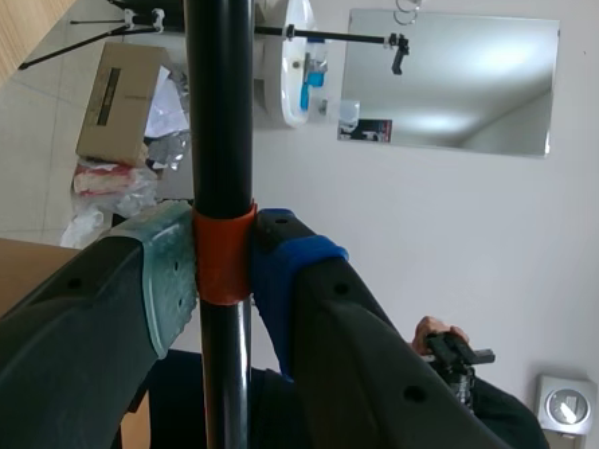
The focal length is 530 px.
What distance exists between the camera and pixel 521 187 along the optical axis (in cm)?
237.8

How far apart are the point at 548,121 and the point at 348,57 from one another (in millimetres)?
931

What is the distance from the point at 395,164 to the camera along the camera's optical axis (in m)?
2.431

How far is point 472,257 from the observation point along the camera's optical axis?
2416 mm

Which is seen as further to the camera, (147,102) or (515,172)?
(515,172)

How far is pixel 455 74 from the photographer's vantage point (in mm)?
2381

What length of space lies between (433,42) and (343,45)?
40.4cm

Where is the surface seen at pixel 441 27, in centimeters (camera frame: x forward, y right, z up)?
(237.2, 63.7, 88.8)

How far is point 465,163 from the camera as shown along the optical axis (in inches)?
94.49

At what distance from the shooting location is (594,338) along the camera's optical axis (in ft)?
7.764

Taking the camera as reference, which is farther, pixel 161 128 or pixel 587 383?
pixel 587 383

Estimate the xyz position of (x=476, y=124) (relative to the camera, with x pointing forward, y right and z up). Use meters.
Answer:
(2.386, 0.791, 0.450)

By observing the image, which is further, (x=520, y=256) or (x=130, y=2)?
(x=520, y=256)

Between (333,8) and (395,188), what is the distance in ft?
2.894

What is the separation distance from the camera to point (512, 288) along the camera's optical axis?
7.876ft

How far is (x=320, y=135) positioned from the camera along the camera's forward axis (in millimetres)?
2454

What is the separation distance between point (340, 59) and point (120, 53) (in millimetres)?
985

